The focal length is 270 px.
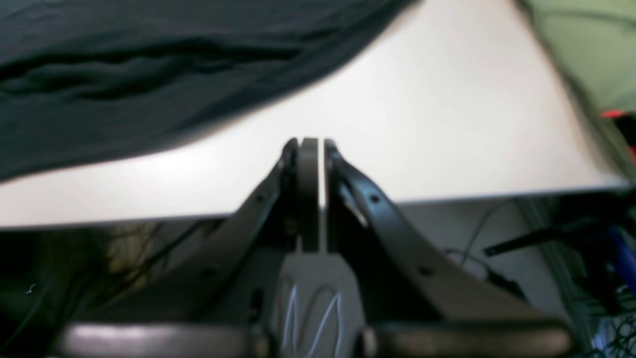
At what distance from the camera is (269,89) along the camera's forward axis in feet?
0.74

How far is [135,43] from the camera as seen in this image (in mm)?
223

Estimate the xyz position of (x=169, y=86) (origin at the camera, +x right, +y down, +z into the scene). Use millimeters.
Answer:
(-122, -77, 224)

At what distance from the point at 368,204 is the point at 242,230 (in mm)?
35

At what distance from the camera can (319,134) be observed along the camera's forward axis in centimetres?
21.2

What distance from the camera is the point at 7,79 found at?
221 mm

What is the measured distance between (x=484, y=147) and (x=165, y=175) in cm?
24.0

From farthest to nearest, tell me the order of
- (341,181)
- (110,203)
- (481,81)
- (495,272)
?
(495,272), (481,81), (110,203), (341,181)

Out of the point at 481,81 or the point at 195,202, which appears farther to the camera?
the point at 481,81

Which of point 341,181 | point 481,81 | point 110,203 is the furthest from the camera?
point 481,81

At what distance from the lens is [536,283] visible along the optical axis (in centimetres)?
85.3

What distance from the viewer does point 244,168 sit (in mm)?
197

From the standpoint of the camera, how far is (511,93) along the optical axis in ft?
0.79

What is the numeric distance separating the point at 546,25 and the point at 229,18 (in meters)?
0.33

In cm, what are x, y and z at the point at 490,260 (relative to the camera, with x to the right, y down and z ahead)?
(55.9, 26.0, 87.7)

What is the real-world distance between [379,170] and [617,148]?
196 millimetres

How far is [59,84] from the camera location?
220mm

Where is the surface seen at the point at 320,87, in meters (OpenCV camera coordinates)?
(0.003, -0.079, 0.233)

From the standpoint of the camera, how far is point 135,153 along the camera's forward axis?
0.20m

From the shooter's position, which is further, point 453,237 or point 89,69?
point 453,237

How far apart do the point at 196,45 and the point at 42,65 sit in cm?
13.1

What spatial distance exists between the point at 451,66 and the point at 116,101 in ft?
0.95
